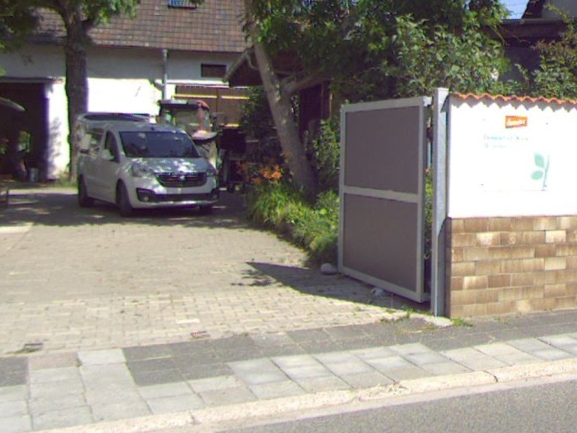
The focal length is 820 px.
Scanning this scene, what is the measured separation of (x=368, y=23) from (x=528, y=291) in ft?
23.9

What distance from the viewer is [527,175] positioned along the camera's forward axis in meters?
7.41

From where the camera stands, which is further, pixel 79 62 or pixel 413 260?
pixel 79 62

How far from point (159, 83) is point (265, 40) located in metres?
18.2

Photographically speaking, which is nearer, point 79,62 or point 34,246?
point 34,246

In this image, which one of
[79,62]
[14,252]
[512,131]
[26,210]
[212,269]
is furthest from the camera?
[79,62]

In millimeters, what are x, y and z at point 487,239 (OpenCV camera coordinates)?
(1785, 221, 7297)

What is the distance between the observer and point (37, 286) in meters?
8.68

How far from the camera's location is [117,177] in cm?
1652

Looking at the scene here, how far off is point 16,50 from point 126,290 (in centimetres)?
2621

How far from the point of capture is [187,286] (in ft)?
28.1

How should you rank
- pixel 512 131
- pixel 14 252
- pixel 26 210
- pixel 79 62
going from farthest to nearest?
pixel 79 62 > pixel 26 210 > pixel 14 252 > pixel 512 131

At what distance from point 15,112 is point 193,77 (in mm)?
12288

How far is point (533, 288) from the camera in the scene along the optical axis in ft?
24.3

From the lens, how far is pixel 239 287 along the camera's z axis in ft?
27.4

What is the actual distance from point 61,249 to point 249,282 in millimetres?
3660

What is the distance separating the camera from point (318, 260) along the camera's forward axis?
942cm

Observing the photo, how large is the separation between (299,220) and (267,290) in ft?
11.4

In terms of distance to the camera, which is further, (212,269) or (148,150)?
(148,150)

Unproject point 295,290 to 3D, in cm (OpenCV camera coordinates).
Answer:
(10, 68, 824)

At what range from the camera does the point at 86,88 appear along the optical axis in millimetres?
32741

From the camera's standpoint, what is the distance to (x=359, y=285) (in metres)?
8.46

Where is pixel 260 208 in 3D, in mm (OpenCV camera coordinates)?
(-391, -122, 14121)
